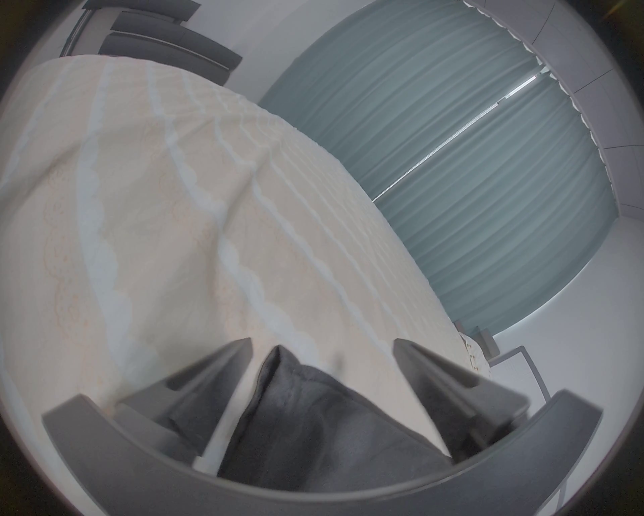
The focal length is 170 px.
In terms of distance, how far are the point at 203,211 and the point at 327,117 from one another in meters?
1.66

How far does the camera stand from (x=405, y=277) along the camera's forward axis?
1.536 feet

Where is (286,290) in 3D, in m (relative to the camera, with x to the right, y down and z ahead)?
(-0.025, 0.023, 0.122)

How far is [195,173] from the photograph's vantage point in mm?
108

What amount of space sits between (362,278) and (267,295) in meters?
0.15

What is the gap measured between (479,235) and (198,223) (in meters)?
1.61

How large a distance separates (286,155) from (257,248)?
0.26 metres

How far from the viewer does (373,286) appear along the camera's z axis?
0.25 m

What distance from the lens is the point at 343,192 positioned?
1.562 ft

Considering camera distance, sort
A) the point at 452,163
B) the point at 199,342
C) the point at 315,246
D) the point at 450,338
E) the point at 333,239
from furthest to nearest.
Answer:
the point at 452,163
the point at 450,338
the point at 333,239
the point at 315,246
the point at 199,342

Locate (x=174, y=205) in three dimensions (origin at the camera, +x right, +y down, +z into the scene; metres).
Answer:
(-0.089, -0.032, 0.084)

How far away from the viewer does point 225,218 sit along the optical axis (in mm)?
112

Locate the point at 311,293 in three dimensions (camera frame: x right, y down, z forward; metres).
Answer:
(-0.008, 0.029, 0.140)

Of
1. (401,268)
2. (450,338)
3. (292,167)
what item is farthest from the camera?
(450,338)

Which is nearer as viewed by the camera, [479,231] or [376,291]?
[376,291]

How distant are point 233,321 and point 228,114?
0.31 m

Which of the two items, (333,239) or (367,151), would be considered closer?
(333,239)

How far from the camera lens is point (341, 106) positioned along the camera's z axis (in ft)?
3.88

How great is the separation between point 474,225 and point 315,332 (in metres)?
1.52

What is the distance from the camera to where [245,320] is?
3.41 inches

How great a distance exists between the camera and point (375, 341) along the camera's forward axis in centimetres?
16.8

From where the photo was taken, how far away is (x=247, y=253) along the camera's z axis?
0.11 m

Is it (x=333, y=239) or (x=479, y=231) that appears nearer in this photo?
(x=333, y=239)
